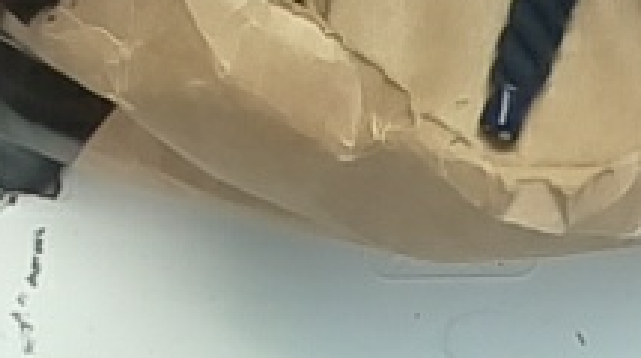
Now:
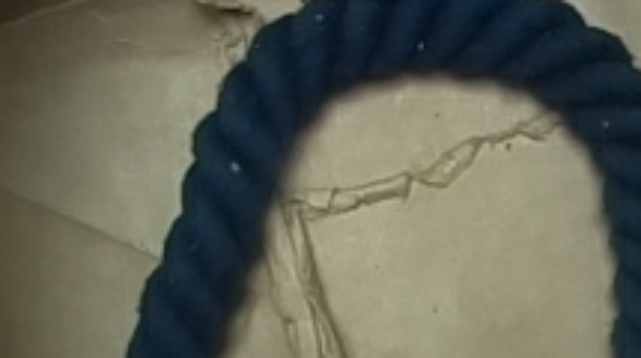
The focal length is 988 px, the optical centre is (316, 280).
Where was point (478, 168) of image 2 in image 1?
out of view
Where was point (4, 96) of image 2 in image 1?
out of view
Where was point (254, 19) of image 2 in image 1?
out of view
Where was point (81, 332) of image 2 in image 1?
out of view
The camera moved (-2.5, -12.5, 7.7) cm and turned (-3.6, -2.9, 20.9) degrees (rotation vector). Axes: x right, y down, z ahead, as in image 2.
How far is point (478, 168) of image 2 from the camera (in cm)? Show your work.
Same point in image 1: out of view, so can't triangulate
Depth by eye ≈ 20.2 cm
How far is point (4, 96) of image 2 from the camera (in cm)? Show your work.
Same point in image 1: out of view, so can't triangulate
Depth by eye ≈ 20.4 cm
